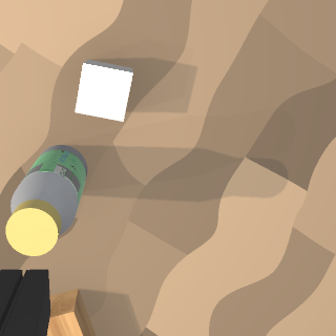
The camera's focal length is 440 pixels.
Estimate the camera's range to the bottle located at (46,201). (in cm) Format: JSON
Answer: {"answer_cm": 26.0}
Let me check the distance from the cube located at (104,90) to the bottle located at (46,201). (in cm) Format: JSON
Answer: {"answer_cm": 9.1}
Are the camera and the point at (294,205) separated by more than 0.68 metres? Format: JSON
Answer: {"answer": false}
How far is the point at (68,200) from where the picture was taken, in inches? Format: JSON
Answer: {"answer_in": 10.8}
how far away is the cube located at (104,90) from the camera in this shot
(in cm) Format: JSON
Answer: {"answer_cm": 30.4}
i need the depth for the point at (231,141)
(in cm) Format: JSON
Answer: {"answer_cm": 36.1}
